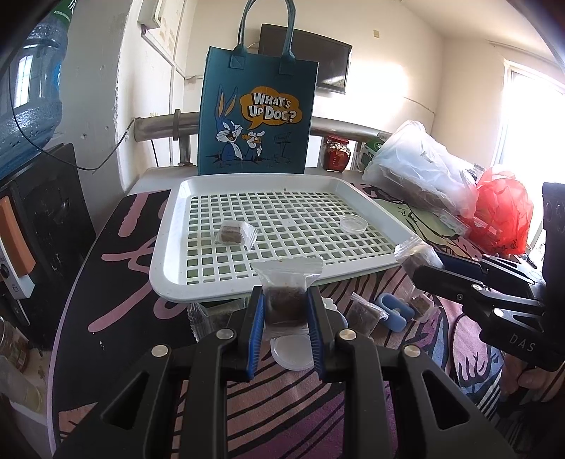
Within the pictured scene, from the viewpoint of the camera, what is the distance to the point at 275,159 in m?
0.491

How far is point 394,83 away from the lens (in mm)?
1521

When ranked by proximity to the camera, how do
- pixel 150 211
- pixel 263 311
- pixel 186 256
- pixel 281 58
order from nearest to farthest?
pixel 263 311, pixel 186 256, pixel 150 211, pixel 281 58

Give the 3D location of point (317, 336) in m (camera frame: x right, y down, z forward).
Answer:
(0.014, 0.040, 0.081)

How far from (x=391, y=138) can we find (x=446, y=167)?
16.3 centimetres

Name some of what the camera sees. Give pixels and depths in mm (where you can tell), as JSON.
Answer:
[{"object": "white grid tray", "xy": [170, 282], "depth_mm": 150}, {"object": "brown block", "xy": [285, 304], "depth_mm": 115}, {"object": "clear round lid", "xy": [354, 222]}]

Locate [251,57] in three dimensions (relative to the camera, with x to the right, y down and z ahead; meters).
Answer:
(-0.071, -0.390, 0.349)

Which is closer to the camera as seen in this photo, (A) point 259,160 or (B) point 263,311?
(B) point 263,311

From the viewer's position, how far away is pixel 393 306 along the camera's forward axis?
0.183 meters

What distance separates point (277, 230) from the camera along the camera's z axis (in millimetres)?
278

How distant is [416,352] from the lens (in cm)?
6.2

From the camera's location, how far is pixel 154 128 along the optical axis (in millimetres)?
419

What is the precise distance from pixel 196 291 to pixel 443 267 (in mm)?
192

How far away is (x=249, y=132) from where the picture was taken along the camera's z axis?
0.445 metres

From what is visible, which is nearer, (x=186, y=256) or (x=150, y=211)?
(x=186, y=256)

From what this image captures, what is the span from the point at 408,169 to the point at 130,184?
684 millimetres

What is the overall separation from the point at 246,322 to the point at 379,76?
87.77 inches

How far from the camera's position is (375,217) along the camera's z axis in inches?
12.92
